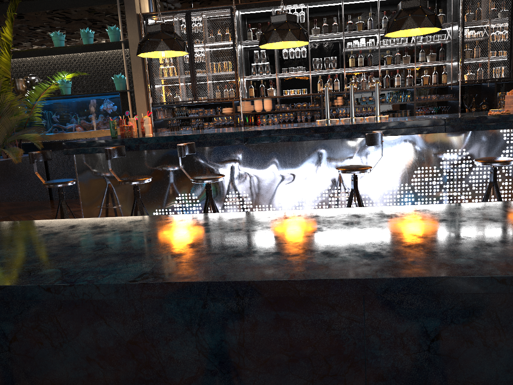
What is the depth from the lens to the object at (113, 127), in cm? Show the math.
Edges: (111, 118), (113, 139)
True size across the view ≈ 23.4 cm
Size in pixels = sqrt((113 - 111)^2 + (139 - 118)^2) = 21 px
Focal length ≈ 440 px
Distance from the camera = focal length * true size / size in pixels = 440 * 23.4 / 21 = 490.3 cm
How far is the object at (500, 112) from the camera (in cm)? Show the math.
Edges: (487, 112), (510, 111)
True size across the view ≈ 22.8 cm
Size in pixels = sqrt((510 - 487)^2 + (112 - 111)^2) = 23 px
Distance from the camera = focal length * true size / size in pixels = 440 * 22.8 / 23 = 436.2 cm
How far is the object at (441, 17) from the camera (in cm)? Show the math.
Edges: (439, 9), (444, 22)
True size across the view ≈ 22.1 cm
Size in pixels = sqrt((444 - 439)^2 + (22 - 9)^2) = 14 px
Distance from the camera = focal length * true size / size in pixels = 440 * 22.1 / 14 = 694.6 cm
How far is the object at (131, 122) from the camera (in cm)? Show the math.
Edges: (129, 111), (134, 137)
True size across the view ≈ 30.7 cm
Size in pixels = sqrt((134 - 129)^2 + (137 - 111)^2) = 26 px
Distance from the camera = focal length * true size / size in pixels = 440 * 30.7 / 26 = 519.5 cm
